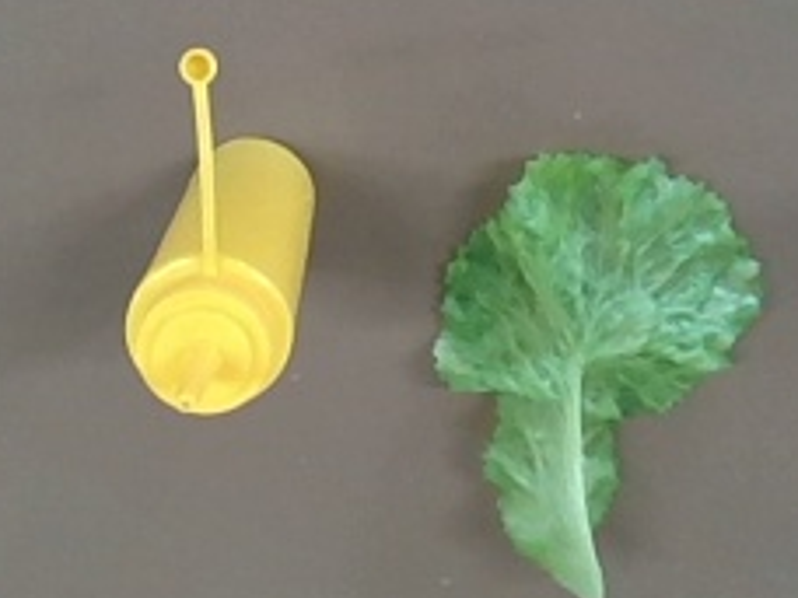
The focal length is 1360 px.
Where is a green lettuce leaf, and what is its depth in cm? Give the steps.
Location: (603, 295)
Edge pixels: (496, 489), (667, 171)
Size in pixels = √((667 - 496)² + (489 - 171)²) = 361 px
Physical size ≈ 13.9 cm
Depth = focal length × physical size / size in pixels = 1360 × 13.9 / 361 = 52.4 cm
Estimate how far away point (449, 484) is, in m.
0.549
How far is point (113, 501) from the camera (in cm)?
55.5
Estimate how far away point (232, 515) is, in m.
0.555
